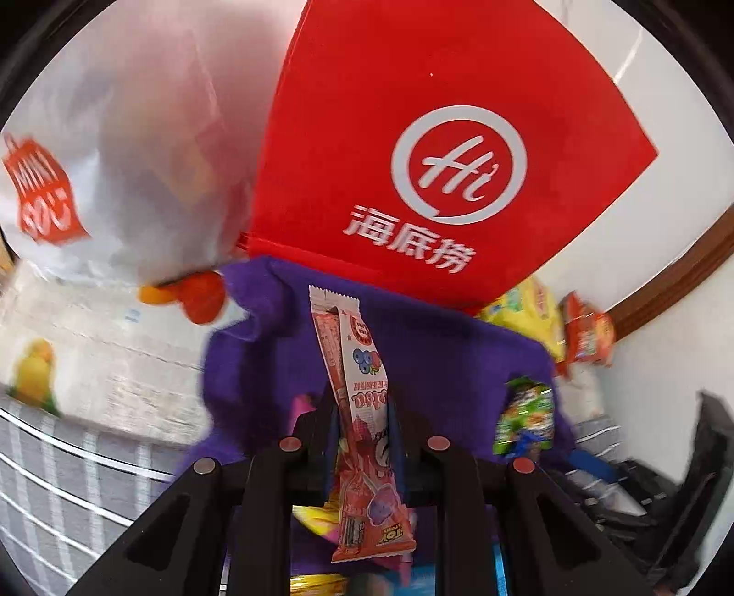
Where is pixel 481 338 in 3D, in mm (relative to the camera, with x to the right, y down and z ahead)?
(123, 21, 272)

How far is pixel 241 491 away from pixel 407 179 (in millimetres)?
169

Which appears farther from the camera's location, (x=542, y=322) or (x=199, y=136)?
(x=542, y=322)

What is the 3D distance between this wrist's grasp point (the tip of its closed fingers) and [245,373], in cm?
7.3

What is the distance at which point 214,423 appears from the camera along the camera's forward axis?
125 mm

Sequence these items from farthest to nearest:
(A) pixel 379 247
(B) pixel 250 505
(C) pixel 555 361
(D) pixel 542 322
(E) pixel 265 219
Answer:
1. (C) pixel 555 361
2. (D) pixel 542 322
3. (A) pixel 379 247
4. (E) pixel 265 219
5. (B) pixel 250 505

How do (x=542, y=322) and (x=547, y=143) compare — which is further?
(x=542, y=322)

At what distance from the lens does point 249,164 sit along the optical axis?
19.8 cm

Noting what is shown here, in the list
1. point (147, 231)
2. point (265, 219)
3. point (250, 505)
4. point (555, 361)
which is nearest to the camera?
point (250, 505)

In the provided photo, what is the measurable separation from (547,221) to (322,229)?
0.533 ft

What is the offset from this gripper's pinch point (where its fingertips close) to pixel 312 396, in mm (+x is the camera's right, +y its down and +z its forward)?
(-35, 22, 66)

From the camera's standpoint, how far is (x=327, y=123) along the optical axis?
0.121 meters

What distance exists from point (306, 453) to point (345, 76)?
0.157m

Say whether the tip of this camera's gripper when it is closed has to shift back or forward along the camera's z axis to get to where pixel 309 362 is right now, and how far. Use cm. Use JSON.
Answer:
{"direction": "forward", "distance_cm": 7.8}

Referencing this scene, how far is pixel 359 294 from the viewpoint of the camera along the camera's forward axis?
0.742ft

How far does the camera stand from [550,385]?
273 mm

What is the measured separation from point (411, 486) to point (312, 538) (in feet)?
0.387

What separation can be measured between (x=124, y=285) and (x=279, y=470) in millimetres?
216

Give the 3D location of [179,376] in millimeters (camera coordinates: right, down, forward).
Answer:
(-128, 41, 166)

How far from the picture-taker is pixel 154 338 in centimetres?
17.0

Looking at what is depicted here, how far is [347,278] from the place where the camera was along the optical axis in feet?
0.730

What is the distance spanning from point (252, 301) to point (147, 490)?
0.146 m

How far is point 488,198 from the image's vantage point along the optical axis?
0.156 metres

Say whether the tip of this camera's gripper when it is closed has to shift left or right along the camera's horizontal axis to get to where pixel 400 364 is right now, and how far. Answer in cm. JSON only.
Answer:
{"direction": "right", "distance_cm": 3.4}

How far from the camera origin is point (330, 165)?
14.4cm

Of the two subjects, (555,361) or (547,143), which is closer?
(547,143)

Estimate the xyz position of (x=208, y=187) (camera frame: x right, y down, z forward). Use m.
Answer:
(-0.104, -0.089, 0.157)
